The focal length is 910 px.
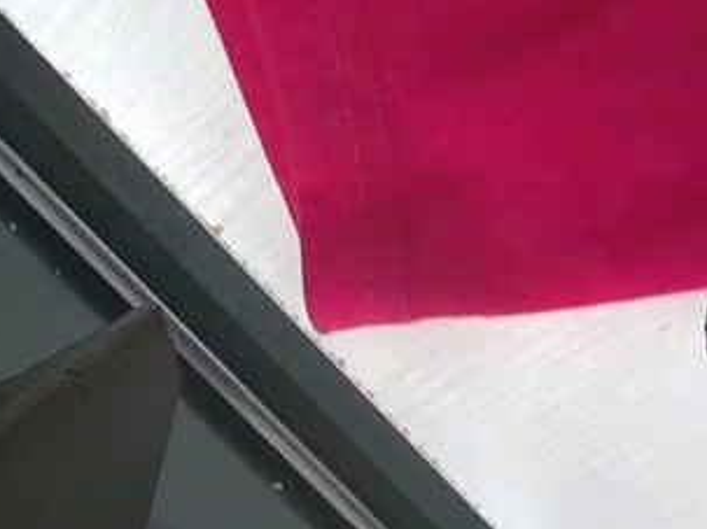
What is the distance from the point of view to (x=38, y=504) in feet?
0.34

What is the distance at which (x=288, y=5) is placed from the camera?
0.607ft

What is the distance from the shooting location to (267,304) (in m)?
0.23

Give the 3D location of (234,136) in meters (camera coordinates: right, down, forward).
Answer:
(-0.027, -0.030, 0.209)

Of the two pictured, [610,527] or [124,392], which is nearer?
[124,392]

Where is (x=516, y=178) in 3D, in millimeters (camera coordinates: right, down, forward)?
(36, -19, 195)

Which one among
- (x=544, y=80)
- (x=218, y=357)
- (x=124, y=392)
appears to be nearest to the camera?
(x=124, y=392)

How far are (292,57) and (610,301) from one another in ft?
0.29

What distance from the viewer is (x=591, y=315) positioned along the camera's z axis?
21.0 centimetres

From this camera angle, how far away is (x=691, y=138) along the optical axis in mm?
182

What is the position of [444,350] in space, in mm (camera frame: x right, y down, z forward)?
(23, 21, 222)

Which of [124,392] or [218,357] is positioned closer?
[124,392]

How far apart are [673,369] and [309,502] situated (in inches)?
4.16

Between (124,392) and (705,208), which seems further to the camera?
(705,208)

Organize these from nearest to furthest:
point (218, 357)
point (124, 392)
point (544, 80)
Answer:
point (124, 392), point (544, 80), point (218, 357)

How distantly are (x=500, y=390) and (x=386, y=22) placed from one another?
3.77 inches

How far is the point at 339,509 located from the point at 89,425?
0.15 m

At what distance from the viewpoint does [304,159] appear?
0.20 metres

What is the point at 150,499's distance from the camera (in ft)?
0.47

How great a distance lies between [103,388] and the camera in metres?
0.12

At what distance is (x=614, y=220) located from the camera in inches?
7.67

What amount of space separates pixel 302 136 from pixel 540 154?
0.170ft

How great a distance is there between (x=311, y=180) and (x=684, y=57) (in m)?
0.08
